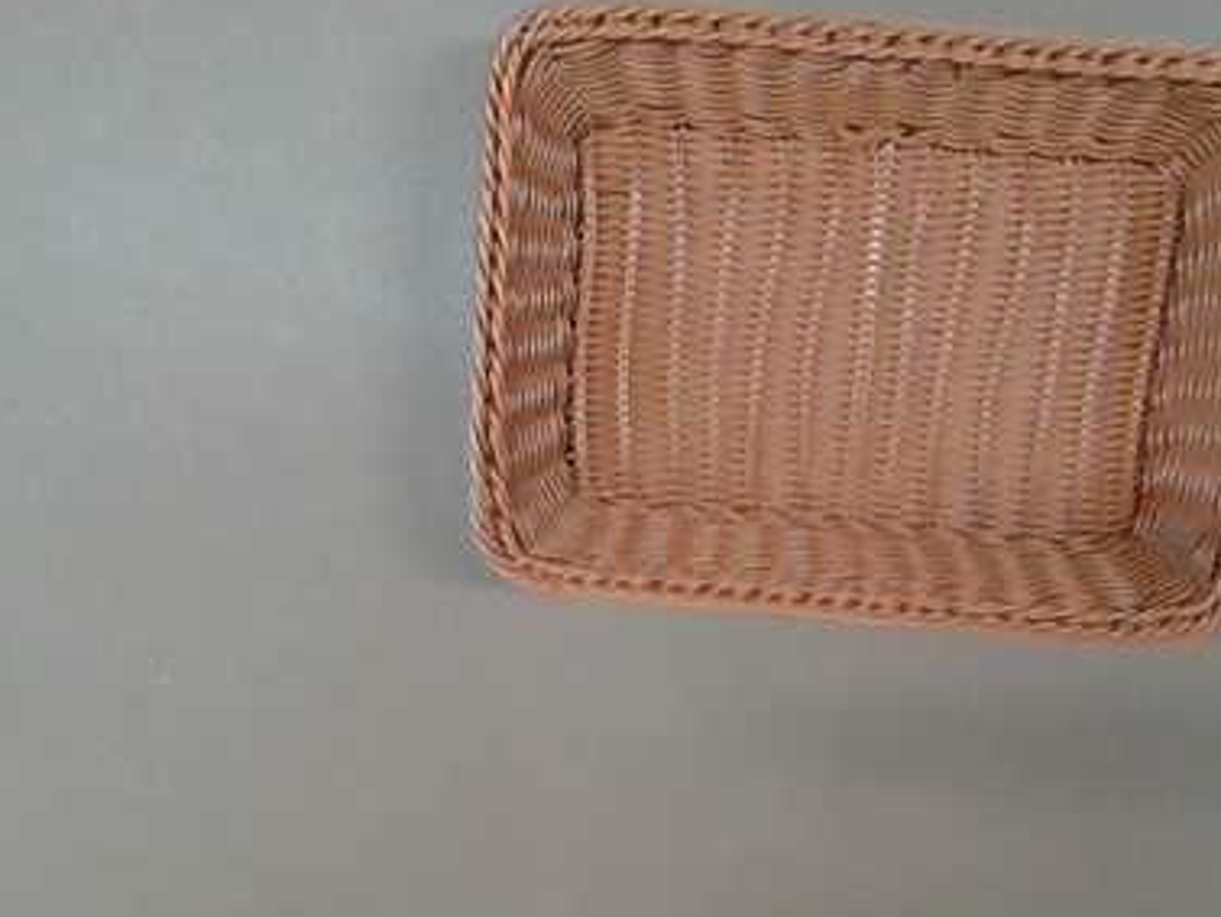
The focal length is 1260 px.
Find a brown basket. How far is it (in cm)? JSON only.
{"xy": [885, 322], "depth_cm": 58.7}
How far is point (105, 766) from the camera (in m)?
0.648
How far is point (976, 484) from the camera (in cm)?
60.3
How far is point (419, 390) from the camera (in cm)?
60.3
